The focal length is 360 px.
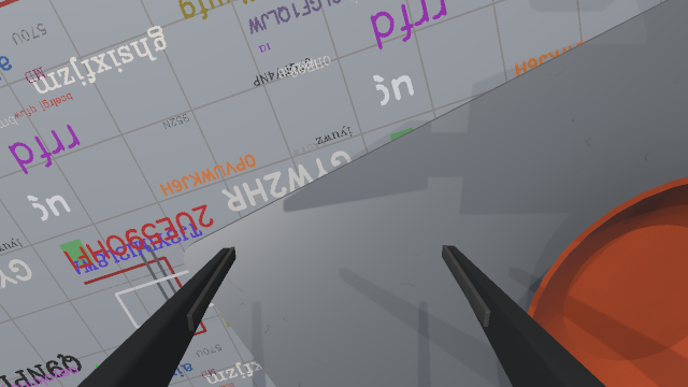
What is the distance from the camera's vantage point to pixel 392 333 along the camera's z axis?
0.194m

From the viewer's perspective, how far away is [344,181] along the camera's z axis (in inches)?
6.51

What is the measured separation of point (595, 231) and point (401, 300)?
0.094 metres

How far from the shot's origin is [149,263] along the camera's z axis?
7.02 inches

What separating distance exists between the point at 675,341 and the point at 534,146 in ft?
0.476

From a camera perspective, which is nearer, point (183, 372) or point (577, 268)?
point (577, 268)

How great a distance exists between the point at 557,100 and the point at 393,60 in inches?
2.94

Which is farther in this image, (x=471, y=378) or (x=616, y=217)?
(x=471, y=378)

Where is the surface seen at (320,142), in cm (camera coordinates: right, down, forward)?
(-1.1, -2.3, 16.2)

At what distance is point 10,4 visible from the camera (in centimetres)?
14.0

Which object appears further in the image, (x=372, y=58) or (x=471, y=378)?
(x=471, y=378)

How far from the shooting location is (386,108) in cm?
15.8

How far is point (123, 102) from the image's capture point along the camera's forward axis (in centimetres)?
15.4

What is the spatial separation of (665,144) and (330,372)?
0.203m

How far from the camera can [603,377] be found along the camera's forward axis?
19.7cm

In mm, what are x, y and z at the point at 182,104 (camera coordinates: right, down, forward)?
(-70, -39, 155)

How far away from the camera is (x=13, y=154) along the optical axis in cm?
15.9
